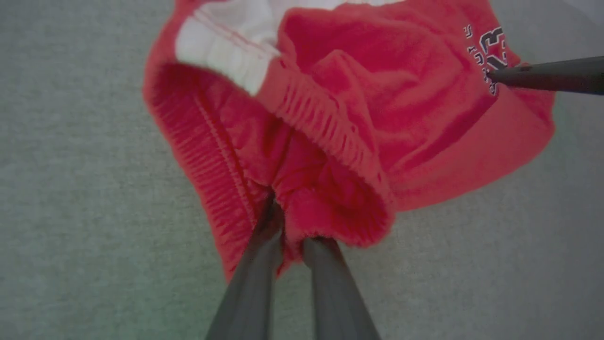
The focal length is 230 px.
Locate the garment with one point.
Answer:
(340, 114)

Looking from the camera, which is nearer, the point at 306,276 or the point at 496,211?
the point at 306,276

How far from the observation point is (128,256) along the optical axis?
0.089 m

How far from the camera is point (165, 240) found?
0.093 metres

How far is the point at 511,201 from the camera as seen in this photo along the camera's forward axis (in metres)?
0.152

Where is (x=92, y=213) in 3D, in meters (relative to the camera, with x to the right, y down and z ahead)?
(-0.082, 0.020, 0.088)

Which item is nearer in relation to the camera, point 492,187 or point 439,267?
point 439,267

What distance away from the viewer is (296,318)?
0.334 feet

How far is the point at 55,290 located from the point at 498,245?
22.5cm

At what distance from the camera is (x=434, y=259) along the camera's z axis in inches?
4.98

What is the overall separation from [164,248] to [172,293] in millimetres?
18

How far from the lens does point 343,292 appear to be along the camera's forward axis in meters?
0.059

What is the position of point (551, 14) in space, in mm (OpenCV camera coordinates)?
(328, -194, 280)

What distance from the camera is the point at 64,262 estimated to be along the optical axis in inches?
3.26

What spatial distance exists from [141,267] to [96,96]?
7.5cm

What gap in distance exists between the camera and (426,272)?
0.407 ft

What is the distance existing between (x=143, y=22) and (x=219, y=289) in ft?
0.430

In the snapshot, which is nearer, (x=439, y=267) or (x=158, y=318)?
(x=158, y=318)
